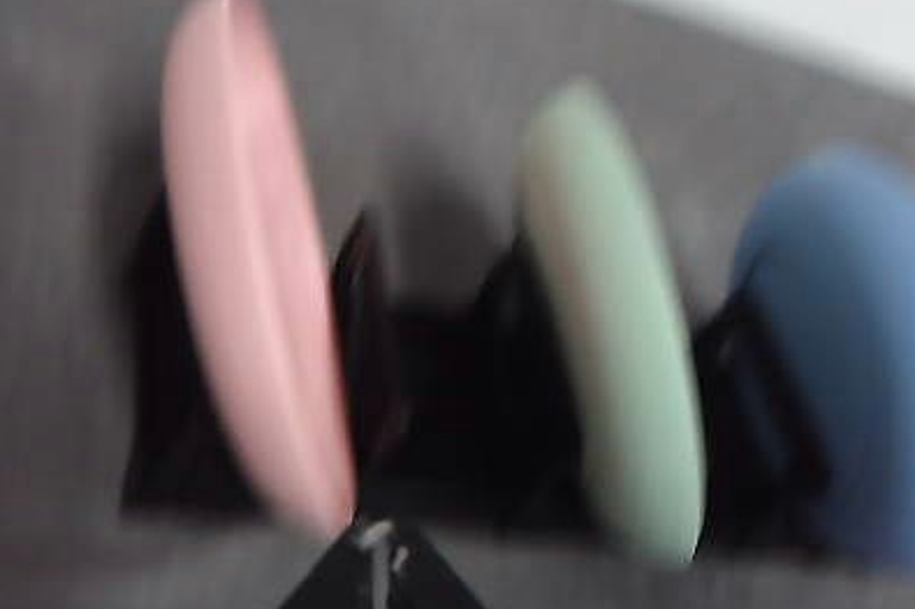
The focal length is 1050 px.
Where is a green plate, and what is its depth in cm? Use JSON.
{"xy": [587, 209], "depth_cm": 35.9}
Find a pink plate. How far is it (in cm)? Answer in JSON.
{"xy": [249, 235], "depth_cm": 27.3}
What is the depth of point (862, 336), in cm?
42.2
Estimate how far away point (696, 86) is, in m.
0.80
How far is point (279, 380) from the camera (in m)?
0.28
